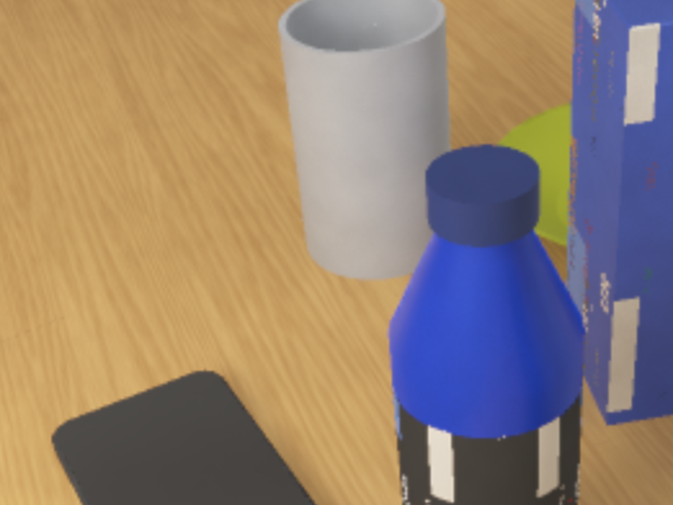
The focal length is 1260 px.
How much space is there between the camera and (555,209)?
0.617 m

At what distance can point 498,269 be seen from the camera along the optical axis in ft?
1.091

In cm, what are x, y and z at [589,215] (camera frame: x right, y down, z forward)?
(9.5, -1.4, 47.6)

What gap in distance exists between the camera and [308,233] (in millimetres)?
604

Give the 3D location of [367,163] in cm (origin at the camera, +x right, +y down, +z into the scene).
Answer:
(1.4, -3.8, 55.6)

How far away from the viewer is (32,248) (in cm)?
64.1

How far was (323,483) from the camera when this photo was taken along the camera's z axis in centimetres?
48.1

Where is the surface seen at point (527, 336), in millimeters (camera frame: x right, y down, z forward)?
(51, 23, 337)

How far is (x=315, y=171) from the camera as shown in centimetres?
57.0

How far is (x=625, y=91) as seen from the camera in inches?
16.23

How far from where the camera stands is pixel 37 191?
0.687 meters

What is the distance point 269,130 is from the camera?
721 millimetres
